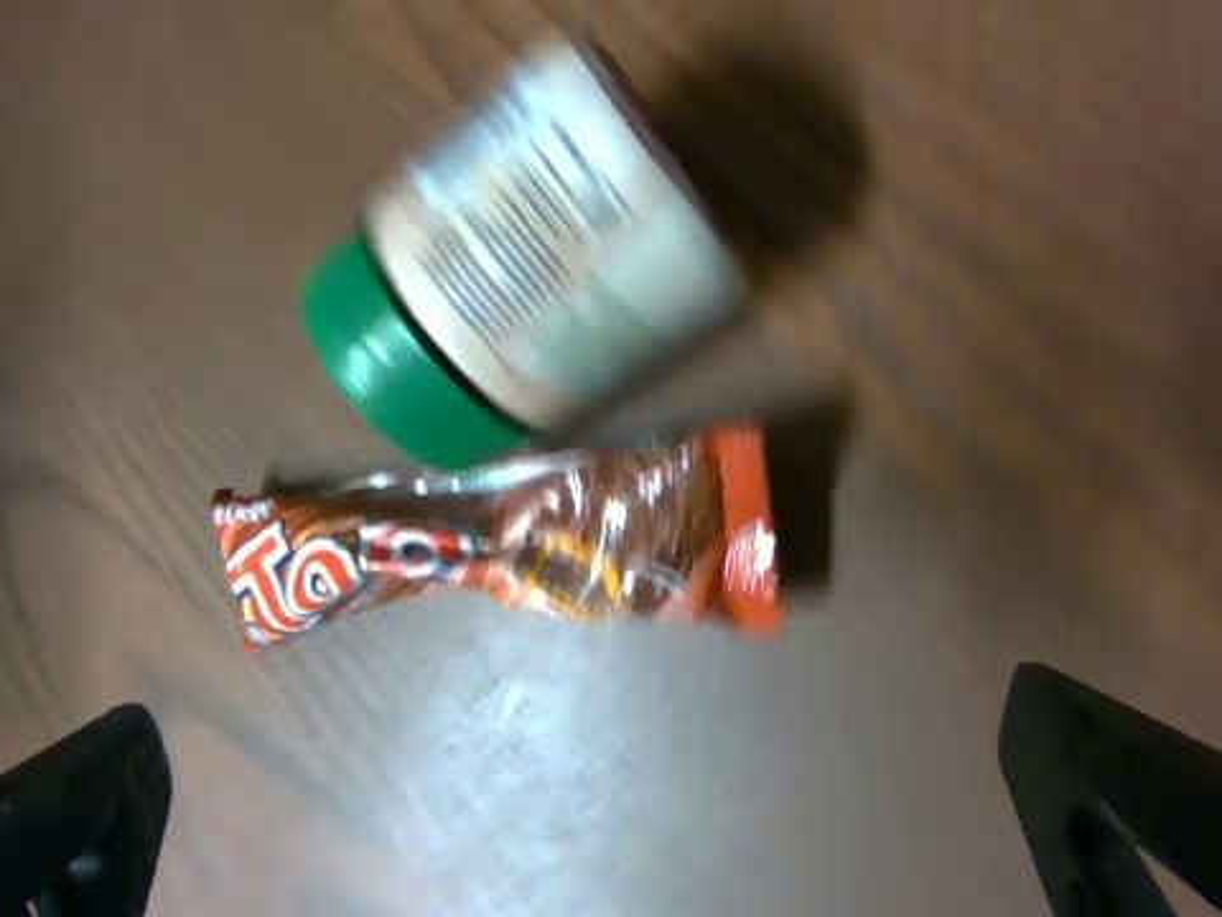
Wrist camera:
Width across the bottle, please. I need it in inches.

3.3 inches

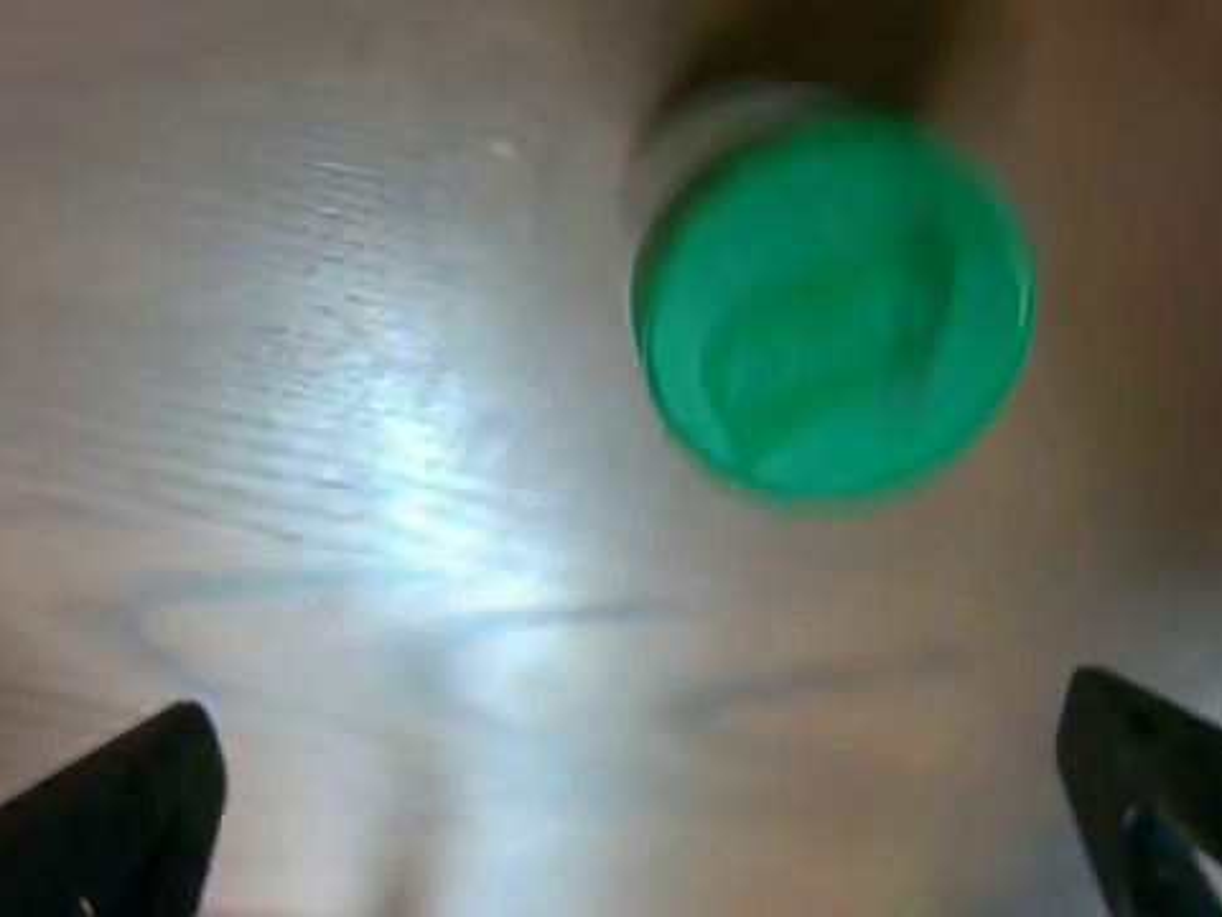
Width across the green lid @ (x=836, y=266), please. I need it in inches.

2.4 inches

